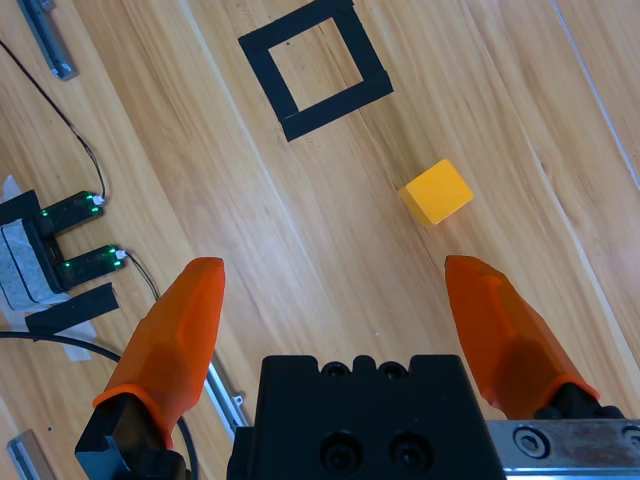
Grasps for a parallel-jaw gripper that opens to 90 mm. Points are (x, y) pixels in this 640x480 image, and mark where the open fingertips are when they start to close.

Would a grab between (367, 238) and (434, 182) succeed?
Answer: No

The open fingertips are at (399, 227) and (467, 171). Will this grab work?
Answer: Yes

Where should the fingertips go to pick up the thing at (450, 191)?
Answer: [[404, 163], [450, 232]]

